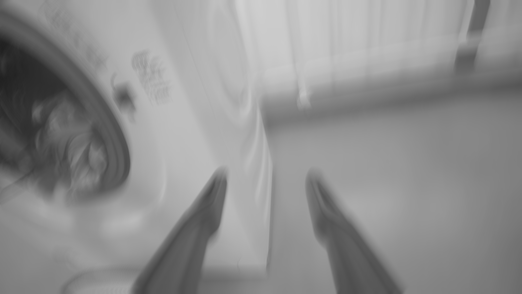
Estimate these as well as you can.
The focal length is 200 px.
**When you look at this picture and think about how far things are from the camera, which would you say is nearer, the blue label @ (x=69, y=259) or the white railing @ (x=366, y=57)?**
blue label

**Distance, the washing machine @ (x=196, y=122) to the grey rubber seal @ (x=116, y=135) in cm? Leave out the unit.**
13.8

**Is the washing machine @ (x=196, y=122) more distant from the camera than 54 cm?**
no

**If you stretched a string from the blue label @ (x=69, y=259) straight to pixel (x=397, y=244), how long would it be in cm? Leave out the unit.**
85.1

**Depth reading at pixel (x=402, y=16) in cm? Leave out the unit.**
90.0

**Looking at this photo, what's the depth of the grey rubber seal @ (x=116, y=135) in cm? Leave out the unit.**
28.8

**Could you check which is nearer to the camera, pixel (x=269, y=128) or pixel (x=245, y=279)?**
pixel (x=245, y=279)

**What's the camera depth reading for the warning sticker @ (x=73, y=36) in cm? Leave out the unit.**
21.6

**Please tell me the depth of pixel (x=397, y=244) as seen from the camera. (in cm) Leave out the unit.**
46.8

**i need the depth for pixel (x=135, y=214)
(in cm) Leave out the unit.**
39.2

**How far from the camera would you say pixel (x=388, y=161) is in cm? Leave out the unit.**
69.6

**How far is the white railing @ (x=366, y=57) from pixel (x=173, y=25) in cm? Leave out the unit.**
106.3

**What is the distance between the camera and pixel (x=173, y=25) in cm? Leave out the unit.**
20.9

